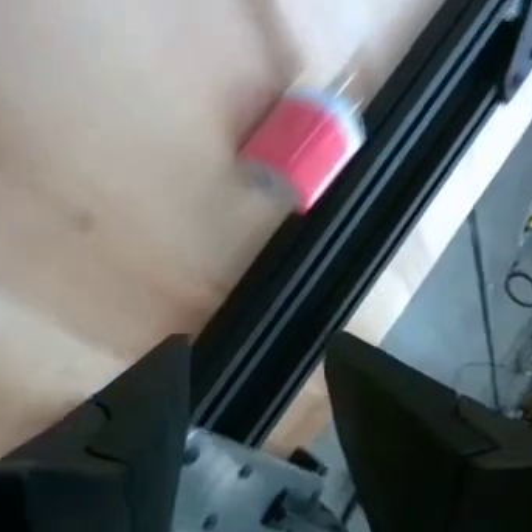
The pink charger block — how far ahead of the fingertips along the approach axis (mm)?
~84 millimetres.
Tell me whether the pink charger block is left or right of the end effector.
Right.
